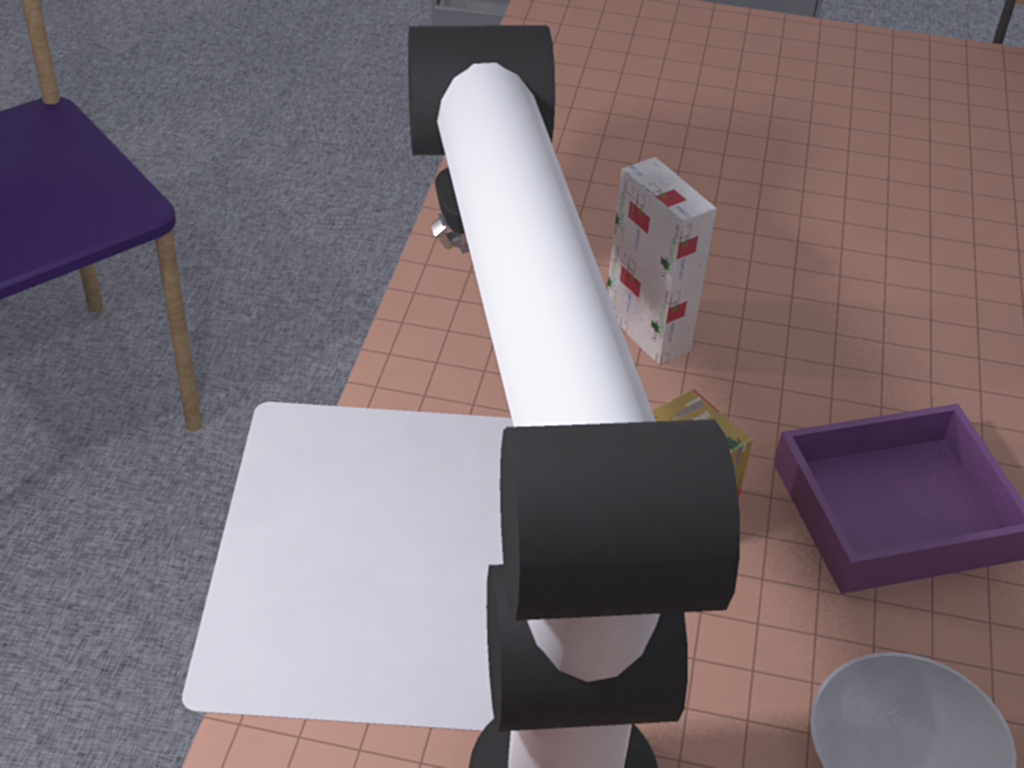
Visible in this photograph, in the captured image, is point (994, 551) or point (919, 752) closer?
point (919, 752)

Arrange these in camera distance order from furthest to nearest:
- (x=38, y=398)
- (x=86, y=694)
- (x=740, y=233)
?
(x=38, y=398) > (x=86, y=694) > (x=740, y=233)

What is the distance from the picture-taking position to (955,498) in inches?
50.00

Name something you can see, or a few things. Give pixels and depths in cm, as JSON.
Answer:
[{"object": "box", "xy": [659, 258], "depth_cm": 131.2}]

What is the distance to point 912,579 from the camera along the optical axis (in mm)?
1202

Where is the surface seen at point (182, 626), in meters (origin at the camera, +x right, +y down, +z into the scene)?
(-0.504, 0.371, 2.168)

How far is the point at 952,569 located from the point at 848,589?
0.096 m

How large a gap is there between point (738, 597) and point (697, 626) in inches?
1.90

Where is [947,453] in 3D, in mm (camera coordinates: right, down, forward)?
(402, 64, 1310)

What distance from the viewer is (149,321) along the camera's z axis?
2.659 metres

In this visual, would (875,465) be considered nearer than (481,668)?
No

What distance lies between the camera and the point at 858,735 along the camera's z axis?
1.088 m

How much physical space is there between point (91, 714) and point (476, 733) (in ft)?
3.780

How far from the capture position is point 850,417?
1.342 m

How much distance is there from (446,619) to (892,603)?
373mm

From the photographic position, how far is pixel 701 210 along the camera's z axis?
1.271m

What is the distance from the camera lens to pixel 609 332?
0.855 meters

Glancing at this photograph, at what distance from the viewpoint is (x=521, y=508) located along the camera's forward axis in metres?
0.718
